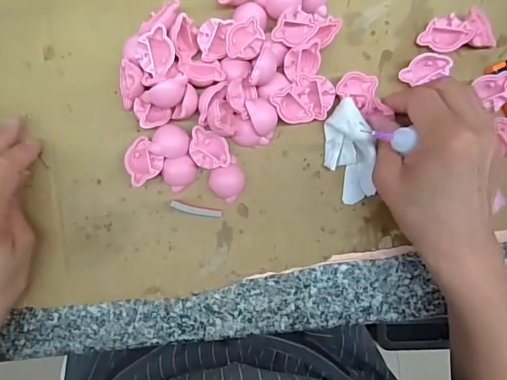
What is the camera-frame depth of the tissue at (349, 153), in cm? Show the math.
Opposite edges: (350, 97), (349, 205)
Real size parallel to the image plane ≈ 8.3 cm
Size in pixels = √((350 − 349)² + (205 − 97)²) = 108 px
Focal length ≈ 410 px
Depth = focal length × real size ÷ size in pixels = 410 × 8.3 ÷ 108 = 31.5 cm
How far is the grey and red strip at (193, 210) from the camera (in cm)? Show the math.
Opposite edges: (170, 204), (221, 216)
Real size parallel to the image plane ≈ 4.2 cm
Size in pixels = √((221 − 170)² + (216 − 204)²) = 52 px
Depth = focal length × real size ÷ size in pixels = 410 × 4.2 ÷ 52 = 33.1 cm
